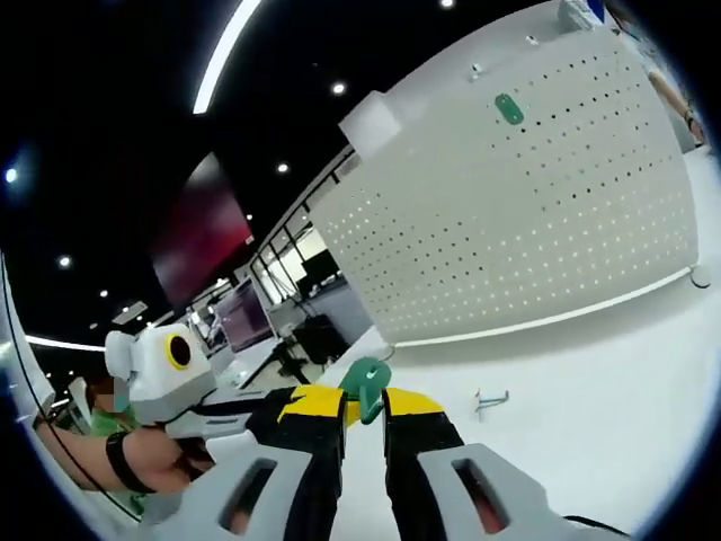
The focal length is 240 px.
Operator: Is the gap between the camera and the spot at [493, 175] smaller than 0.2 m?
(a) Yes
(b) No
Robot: b
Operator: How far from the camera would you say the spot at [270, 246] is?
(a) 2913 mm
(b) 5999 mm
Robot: b
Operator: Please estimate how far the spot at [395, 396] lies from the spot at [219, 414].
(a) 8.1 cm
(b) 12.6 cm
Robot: b
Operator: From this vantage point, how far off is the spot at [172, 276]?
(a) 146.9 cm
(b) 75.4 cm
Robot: b
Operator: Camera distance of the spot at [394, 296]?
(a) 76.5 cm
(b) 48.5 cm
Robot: b
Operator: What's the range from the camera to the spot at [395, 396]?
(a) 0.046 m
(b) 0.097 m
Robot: b
